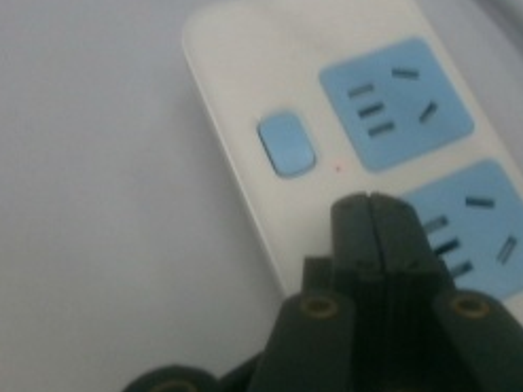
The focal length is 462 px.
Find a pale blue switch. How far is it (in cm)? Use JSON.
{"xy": [286, 143], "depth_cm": 12.1}
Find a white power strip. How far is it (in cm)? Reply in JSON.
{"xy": [303, 107], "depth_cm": 12.5}
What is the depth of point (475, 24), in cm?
17.4
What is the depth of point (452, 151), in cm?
12.3
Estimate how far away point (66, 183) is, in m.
0.14
